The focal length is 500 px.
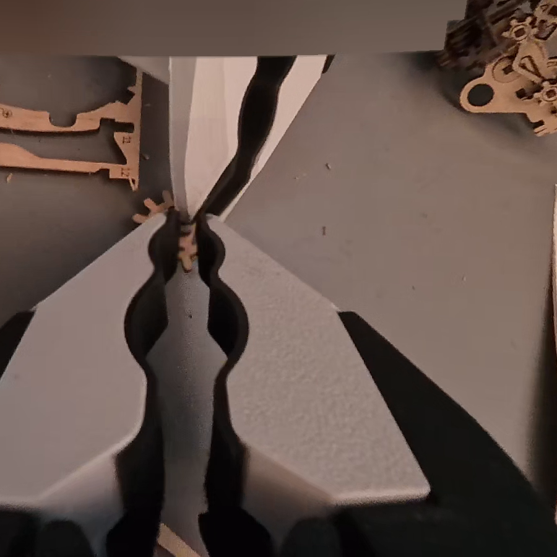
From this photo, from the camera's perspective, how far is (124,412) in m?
0.073

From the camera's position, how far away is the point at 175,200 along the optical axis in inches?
6.09

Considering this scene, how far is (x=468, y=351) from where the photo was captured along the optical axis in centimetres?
19.5

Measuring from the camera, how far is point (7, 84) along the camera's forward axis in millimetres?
167

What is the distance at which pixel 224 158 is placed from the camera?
0.484 ft

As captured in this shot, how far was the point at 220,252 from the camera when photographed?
0.374ft

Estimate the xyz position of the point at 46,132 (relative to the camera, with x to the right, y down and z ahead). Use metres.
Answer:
(-0.084, -0.053, 0.165)

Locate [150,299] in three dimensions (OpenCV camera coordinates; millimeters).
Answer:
(-27, 4, 99)

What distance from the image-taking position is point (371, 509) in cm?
6.8

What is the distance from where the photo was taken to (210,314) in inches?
4.31

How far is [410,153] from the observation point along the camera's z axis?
22.2cm
